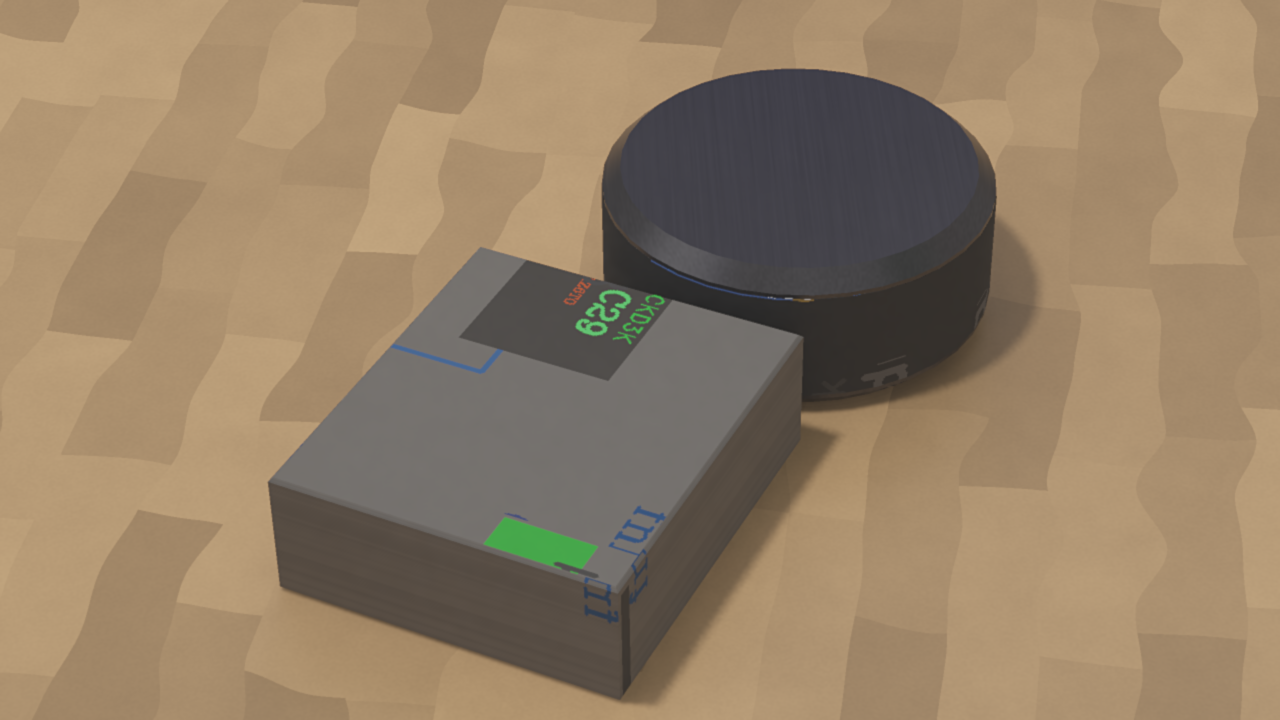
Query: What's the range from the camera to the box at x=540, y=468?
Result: 54.9 centimeters.
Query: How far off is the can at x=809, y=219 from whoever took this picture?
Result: 60.2 centimeters.
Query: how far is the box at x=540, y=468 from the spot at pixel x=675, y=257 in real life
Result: 6.8 centimeters.
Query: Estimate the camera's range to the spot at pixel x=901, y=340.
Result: 60.1 centimeters.
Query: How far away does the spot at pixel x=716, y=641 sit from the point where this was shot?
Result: 55.2 centimeters.
